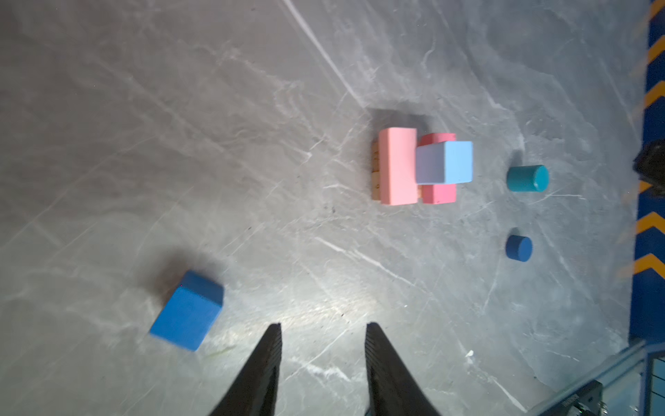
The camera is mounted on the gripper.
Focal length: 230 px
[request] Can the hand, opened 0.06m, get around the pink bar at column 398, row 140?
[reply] Yes
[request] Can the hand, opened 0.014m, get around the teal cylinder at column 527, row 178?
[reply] No
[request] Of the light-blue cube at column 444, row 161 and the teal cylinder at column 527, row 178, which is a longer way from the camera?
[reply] teal cylinder
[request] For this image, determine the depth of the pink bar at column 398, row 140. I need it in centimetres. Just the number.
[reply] 19.4
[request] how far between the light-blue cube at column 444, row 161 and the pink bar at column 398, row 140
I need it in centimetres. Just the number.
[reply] 3.9
